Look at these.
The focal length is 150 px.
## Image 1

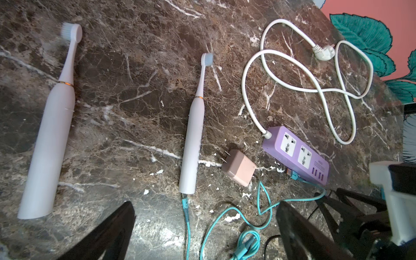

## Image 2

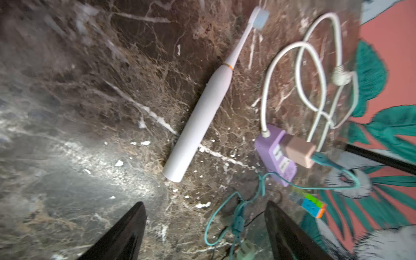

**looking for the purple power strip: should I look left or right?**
Right.

